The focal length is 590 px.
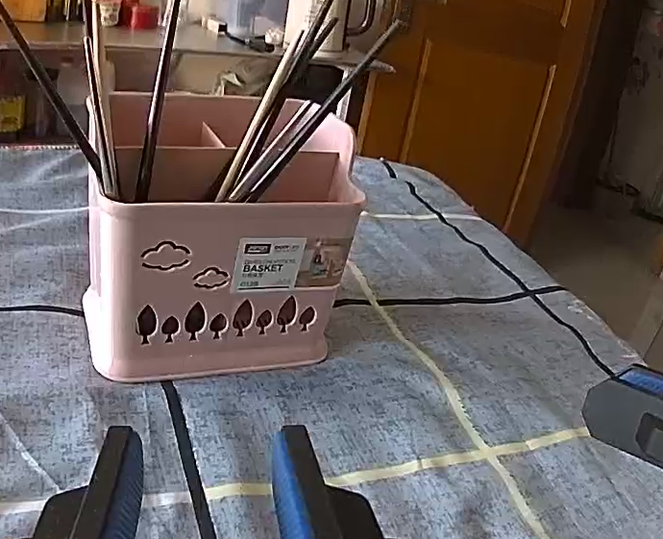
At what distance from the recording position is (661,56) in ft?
10.302

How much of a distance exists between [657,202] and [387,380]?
13.265ft

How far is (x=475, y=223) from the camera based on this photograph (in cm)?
64.0

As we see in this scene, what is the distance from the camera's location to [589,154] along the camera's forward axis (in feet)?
10.346

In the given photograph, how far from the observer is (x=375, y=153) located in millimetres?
1655

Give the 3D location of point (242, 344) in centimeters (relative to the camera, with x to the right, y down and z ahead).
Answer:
(-5.2, 4.4, 34.4)

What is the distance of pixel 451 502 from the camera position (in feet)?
0.943

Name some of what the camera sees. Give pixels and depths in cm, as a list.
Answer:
- light pink basket (220, 289): 31.6 cm
- leaning chopsticks (278, 97): 29.7 cm

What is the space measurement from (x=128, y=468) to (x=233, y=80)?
149.7 cm

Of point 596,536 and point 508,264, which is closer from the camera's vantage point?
point 596,536

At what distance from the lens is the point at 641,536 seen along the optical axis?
288 millimetres

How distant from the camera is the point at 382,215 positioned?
59.9 centimetres

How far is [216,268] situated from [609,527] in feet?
0.889

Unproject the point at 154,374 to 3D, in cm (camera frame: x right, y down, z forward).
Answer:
(-10.0, 6.0, 32.2)

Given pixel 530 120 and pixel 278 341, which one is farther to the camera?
pixel 530 120

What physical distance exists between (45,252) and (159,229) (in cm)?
16.6

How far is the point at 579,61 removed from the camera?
1.779m

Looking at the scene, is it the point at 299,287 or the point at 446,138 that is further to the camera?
the point at 446,138
